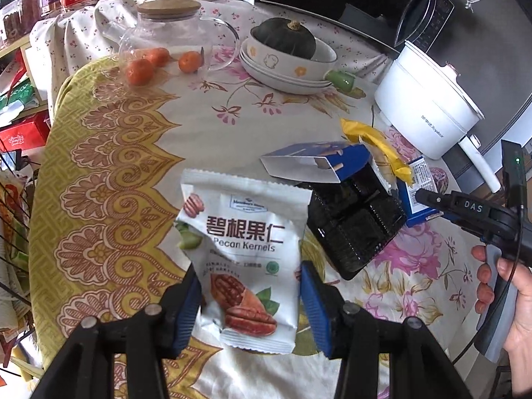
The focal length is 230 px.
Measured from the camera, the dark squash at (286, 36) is 250 mm away.
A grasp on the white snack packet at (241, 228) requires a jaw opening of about 56 mm.
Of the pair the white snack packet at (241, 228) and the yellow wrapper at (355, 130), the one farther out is the yellow wrapper.
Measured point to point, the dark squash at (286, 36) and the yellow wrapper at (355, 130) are 173 mm apart.
